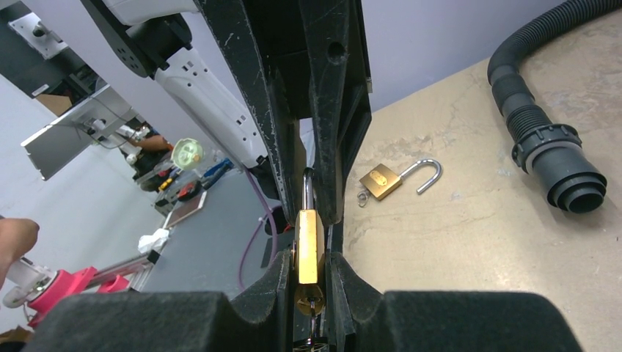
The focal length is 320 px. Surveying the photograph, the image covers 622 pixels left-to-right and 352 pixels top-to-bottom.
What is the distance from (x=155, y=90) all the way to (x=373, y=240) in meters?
0.81

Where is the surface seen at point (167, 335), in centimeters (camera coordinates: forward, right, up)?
(3.0, -1.4, -1.5)

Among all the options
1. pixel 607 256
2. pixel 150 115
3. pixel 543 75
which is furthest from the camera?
pixel 150 115

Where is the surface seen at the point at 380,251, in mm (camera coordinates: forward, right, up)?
(454, 91, -102)

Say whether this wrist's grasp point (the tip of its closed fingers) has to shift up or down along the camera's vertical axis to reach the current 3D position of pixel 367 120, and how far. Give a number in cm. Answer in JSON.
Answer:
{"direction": "up", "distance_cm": 7.2}

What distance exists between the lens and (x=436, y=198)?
1.518 feet

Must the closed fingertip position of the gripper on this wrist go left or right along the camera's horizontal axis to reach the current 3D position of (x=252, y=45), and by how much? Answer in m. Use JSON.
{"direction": "left", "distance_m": 0.026}

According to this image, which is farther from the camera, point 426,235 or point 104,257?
point 104,257

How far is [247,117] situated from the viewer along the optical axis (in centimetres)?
49.4

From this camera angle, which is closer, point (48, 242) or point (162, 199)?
point (162, 199)

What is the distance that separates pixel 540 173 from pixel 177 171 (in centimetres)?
137.1

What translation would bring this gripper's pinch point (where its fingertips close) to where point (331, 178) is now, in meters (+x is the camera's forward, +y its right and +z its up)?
(0.006, 0.009, 0.037)

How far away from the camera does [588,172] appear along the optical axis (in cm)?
30.9

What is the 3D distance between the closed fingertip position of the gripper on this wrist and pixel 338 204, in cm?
3.0

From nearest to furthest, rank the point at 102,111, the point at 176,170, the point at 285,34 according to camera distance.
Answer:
the point at 285,34, the point at 102,111, the point at 176,170

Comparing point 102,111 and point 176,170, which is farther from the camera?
point 176,170

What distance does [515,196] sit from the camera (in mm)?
395

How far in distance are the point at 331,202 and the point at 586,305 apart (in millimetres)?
284

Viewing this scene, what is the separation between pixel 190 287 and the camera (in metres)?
0.65

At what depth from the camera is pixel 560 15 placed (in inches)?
21.49

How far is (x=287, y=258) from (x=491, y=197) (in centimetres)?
37.9

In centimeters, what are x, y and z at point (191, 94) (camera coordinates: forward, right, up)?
(44.9, -17.7, 12.0)

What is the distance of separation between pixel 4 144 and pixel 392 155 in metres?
2.30

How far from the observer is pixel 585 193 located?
305mm

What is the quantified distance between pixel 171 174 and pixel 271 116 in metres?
1.43

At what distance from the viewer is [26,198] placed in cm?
182.5

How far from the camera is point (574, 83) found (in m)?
0.47
